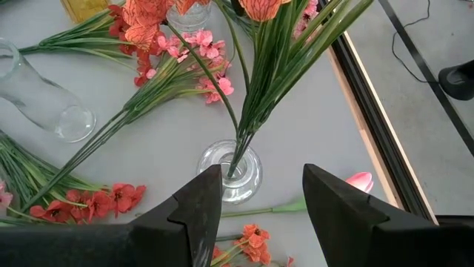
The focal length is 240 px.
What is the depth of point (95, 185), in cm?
29.5
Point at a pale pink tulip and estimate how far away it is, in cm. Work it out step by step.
Position in the image: (361, 181)
Endpoints: (353, 175), (372, 185)
Span in pixels = sqrt((372 - 353)^2 + (185 - 175)^2) = 21 px
Physical span ≈ 2.8 cm
Distance = focal length * physical span / span in pixels = 240 * 2.8 / 21 = 32.0 cm
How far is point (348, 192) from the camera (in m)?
0.075
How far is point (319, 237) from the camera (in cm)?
8.8
